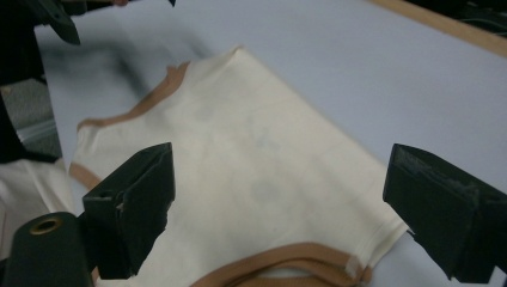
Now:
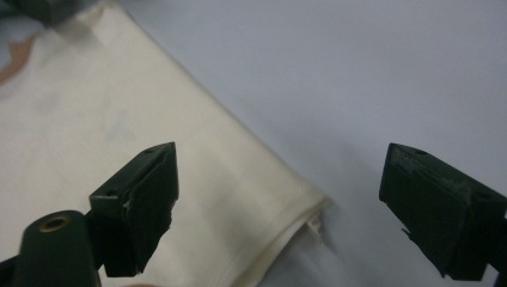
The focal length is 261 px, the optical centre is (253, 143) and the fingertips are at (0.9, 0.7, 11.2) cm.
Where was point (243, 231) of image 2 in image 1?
[376, 219]
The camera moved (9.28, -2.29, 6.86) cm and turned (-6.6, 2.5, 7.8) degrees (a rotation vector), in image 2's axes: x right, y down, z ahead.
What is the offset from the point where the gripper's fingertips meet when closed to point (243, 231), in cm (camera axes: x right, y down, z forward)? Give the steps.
Match in image 1: (376, 219)
Lens distortion: small
With the camera's turn undone = (376, 219) rotated by (6.6, -2.5, -7.8) degrees = (367, 171)
Disparity in x = 367 - 243 = 124 px
Pixels from centre = 367 - 253 = 114 px
Depth = (focal length × move right - pixels from centre × move ahead) / disparity = (261 × 9.28 - 114 × 6.86) / 124 = (2422.08 - 782.04) / 124 = 1640.04 / 124 = 13.2 cm
Right of the camera = (x - centre x) × depth / focal length = (243 - 253) × 13.2 / 261 = -0.5 cm
Down from the camera = (y - centre y) × depth / focal length = (231 - 143) × 13.2 / 261 = 4.5 cm
From the fingertips = (right, down, depth) - fingertips = (-0.5, 4.5, 13.2) - (0.9, 0.7, 11.2) = (-1.4, 3.8, 2.0) cm
Between the fingers? no
